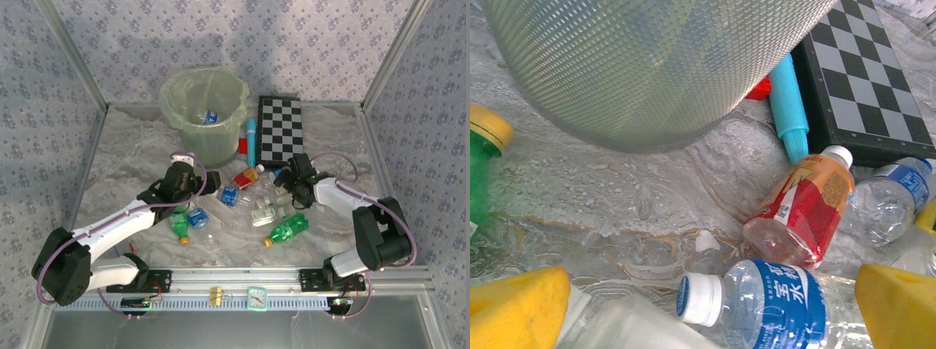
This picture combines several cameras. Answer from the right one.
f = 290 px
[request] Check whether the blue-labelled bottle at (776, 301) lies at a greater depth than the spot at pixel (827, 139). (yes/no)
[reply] no
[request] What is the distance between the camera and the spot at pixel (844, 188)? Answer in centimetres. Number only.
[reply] 23.6
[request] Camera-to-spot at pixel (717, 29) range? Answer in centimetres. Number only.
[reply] 12.1
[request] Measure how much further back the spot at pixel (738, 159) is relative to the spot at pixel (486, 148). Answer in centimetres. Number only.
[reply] 11.2
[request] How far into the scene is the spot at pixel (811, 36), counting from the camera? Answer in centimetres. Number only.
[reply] 33.8
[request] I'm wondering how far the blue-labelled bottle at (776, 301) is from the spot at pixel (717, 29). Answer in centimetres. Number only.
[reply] 15.2
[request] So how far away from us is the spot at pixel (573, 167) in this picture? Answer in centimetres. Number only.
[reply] 21.7
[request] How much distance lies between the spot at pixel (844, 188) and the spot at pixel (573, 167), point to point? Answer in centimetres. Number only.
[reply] 21.7
